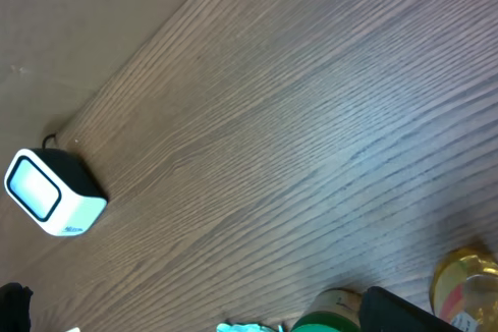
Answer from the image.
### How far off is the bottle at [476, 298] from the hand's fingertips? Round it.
20 centimetres

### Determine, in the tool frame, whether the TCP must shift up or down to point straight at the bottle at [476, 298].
down

